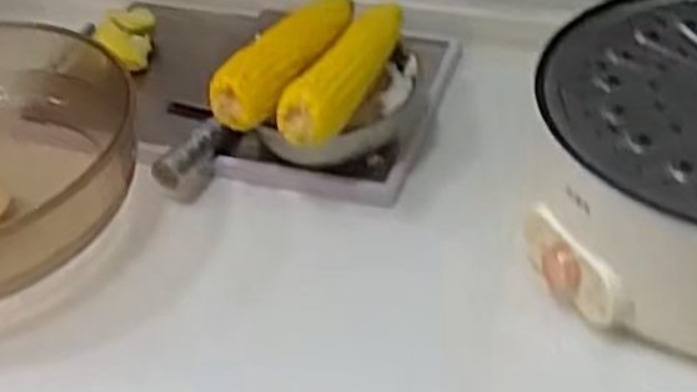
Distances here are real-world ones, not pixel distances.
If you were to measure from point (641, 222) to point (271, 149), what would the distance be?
34.9 centimetres

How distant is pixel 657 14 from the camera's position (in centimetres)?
83.9

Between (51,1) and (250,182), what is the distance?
1.310 feet

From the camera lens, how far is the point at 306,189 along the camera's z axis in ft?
2.975

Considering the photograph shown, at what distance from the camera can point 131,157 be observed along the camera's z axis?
87.9 centimetres

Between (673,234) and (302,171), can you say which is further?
(302,171)

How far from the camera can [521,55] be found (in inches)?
40.82

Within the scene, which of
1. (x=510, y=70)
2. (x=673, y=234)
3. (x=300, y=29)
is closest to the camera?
(x=673, y=234)

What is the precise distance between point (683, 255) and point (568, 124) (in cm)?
13.1

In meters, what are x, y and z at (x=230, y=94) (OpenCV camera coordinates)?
(-0.097, -0.084, 0.802)

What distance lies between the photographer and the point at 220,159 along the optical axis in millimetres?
918

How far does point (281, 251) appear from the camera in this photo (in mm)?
901

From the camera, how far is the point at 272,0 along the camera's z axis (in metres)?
1.092

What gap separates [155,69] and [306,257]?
1.059ft

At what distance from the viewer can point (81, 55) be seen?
3.015 ft

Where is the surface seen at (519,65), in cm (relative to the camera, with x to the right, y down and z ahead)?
(18.1, -13.9, 104.2)

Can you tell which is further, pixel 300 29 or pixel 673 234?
pixel 300 29

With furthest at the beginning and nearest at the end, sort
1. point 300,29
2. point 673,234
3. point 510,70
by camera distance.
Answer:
point 510,70 > point 300,29 > point 673,234

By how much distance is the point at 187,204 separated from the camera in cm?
91.0

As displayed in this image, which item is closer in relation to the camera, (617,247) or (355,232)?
(617,247)

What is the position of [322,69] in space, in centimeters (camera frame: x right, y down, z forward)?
(-2.1, -10.6, 81.5)

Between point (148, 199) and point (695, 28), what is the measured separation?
503 mm

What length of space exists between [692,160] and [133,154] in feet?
1.568
